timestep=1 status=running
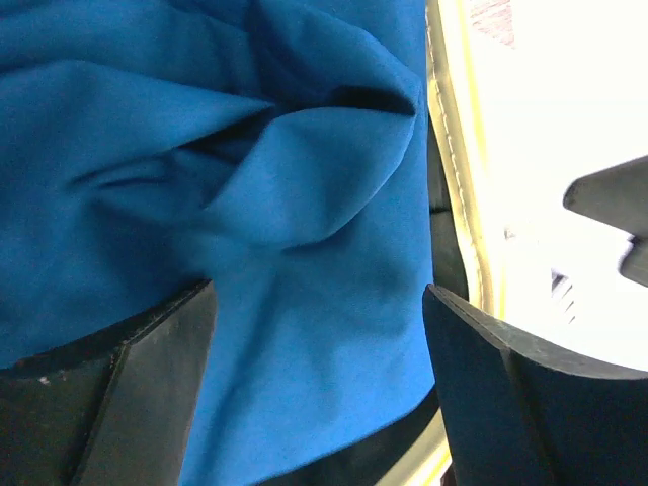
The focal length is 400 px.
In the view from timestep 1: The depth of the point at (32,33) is 106 mm.
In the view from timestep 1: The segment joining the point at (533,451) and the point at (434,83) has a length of 154 mm.
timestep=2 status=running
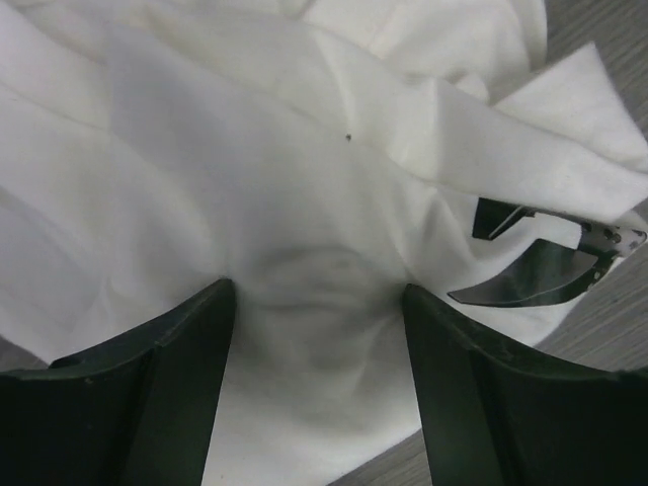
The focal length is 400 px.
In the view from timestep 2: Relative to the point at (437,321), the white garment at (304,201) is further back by 23 mm.
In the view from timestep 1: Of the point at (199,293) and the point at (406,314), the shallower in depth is the point at (199,293).
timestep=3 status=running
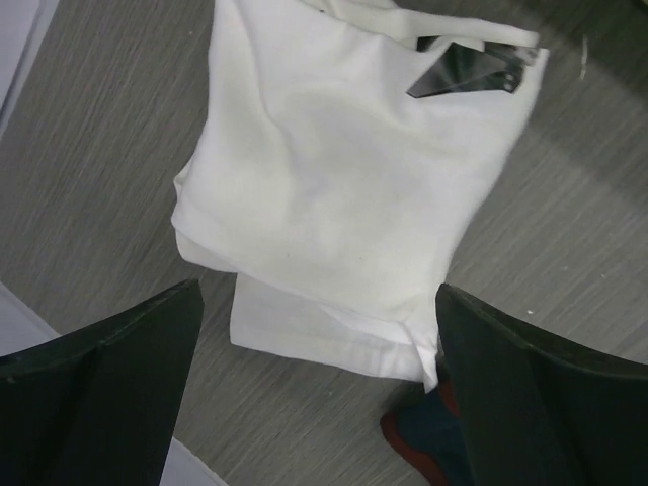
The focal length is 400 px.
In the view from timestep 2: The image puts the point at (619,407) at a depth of 46 mm.
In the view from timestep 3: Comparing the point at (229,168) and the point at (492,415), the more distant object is the point at (229,168).
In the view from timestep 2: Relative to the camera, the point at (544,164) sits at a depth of 123 mm.
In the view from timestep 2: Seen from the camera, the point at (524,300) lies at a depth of 132 mm.
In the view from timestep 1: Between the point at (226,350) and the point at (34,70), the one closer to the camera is the point at (34,70).
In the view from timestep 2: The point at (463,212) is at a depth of 129 mm.
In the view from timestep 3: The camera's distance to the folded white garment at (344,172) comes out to 232 mm.
